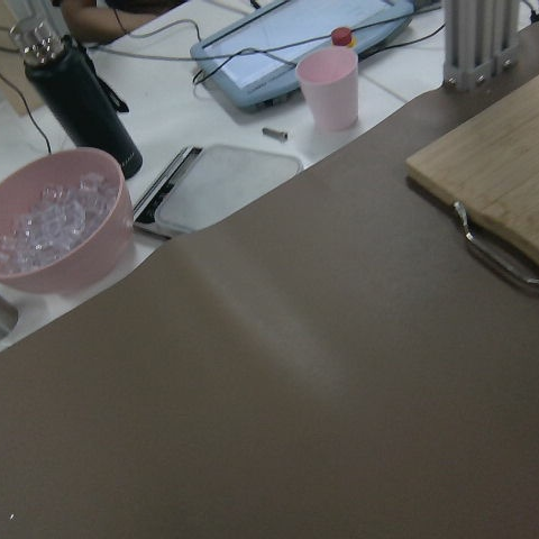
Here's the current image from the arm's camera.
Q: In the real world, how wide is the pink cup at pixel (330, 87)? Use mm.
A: 62 millimeters.
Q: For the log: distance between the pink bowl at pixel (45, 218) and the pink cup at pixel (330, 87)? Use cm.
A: 34.3 centimeters.
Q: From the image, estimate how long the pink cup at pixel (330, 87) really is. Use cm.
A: 9.8 centimeters.
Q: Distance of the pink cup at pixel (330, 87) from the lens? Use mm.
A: 558 millimeters.
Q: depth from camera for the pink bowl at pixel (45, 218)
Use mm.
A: 578 millimeters.
